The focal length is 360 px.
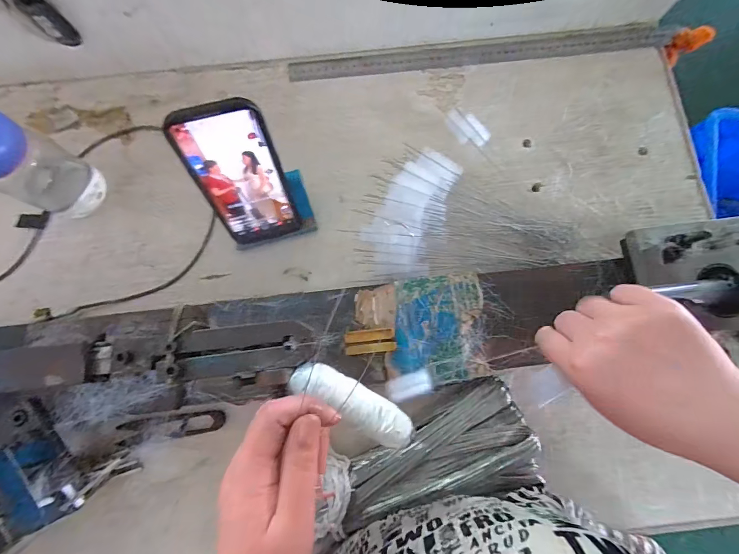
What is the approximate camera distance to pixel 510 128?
0.465 m

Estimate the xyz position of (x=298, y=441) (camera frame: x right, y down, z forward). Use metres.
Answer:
(-0.040, 0.092, 0.201)

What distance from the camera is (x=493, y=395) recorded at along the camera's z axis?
364 mm

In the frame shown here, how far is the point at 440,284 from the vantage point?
1.247 feet

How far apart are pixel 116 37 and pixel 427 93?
1.247ft

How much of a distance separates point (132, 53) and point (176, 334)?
39.8 centimetres

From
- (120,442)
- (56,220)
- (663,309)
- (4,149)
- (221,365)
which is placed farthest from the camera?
(56,220)

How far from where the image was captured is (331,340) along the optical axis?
0.369m

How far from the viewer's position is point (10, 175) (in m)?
0.350

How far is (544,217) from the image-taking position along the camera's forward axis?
43.4cm

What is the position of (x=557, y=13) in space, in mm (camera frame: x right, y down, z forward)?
(248, -348, 475)

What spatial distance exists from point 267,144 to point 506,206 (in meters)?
0.283

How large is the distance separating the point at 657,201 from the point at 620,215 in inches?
1.95

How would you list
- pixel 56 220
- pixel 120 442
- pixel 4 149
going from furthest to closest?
pixel 56 220 → pixel 120 442 → pixel 4 149

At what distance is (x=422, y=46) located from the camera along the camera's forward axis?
19.22 inches

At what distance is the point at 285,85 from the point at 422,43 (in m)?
0.193

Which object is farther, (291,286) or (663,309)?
(291,286)

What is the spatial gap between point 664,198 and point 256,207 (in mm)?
489

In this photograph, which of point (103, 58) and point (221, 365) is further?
point (103, 58)

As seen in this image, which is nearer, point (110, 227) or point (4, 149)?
point (4, 149)

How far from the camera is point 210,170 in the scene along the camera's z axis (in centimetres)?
33.4

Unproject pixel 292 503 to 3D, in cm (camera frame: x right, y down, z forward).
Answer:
(-4.2, 12.5, 19.7)

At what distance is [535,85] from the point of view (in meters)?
0.480
